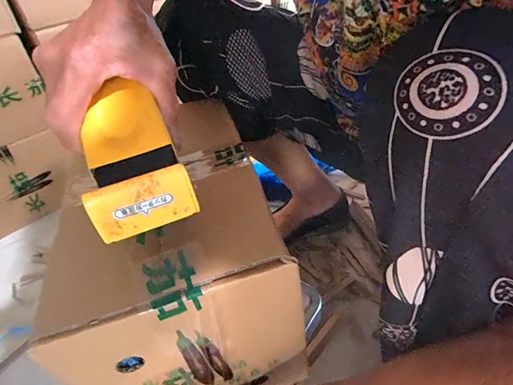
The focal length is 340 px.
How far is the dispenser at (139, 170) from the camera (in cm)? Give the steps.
Opposite edges: (104, 82), (162, 226)
Physical size ≈ 10.6 cm
Apparent size = √((162 − 104)² + (226 − 82)²) = 155 px
Distance from the camera = focal length × physical size / apparent size = 340 × 10.6 / 155 = 23.3 cm
